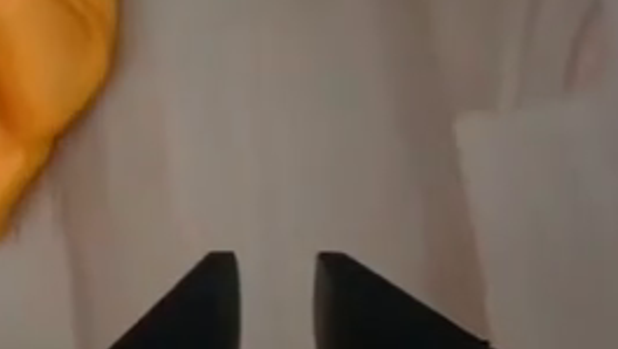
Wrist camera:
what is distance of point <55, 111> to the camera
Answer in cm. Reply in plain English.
The camera sees point <55, 111> at a depth of 26.5 cm.

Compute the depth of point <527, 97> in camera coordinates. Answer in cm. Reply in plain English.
The distance between the lens and point <527, 97> is 23.1 cm.

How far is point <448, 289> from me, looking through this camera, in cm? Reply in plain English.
Point <448, 289> appears at a camera distance of 23.2 cm.

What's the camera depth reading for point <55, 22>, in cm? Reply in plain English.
Point <55, 22> lies at roughly 26.2 cm from the camera.

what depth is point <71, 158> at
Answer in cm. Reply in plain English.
Point <71, 158> appears at a camera distance of 27.1 cm.

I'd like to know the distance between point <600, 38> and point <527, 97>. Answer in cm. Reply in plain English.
The vector from point <600, 38> to point <527, 97> has a length of 2.6 cm.

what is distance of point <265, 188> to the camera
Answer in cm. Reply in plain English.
From the lens, point <265, 188> is about 25.0 cm away.

